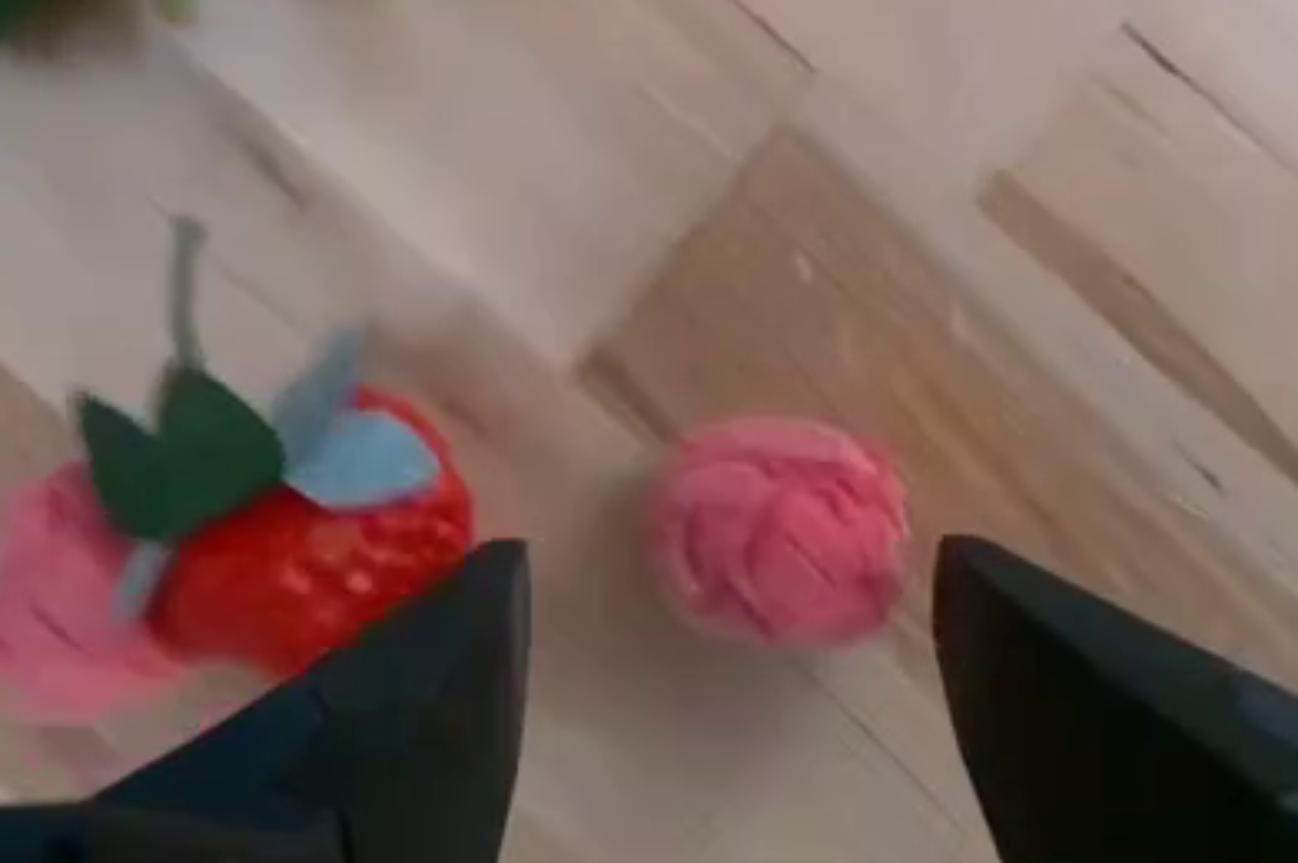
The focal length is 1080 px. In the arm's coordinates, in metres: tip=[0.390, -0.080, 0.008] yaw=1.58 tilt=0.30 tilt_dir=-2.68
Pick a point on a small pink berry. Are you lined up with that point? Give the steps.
Small pink berry: pixel (781, 529)
Spot straight below the gripper: (745, 582)
Offset right in the image ≈ 0.004 m
Offset up in the image ≈ 0.005 m
Image right, in the arm's axes = (cos(yaw), sin(yaw)) = (cos(1.58), sin(1.58)) = (-0.009, 1.000)
Image up, in the arm's axes = (-sin(yaw), cos(yaw)) = (-1.000, -0.009)
Move = offset right × image right + offset up × image up = 0.004 × (-0.009, 1.000) + 0.005 × (-1.000, -0.009) = (-0.005, 0.004) m
Target = tip + move = (0.390, -0.080) + (-0.005, 0.004) = (0.385, -0.076) m
Distance to move = √((-0.005)² + 0.004²) = 0.006 m
Lined up (within 0.02 m)? 0.006 < 0.02, so yes
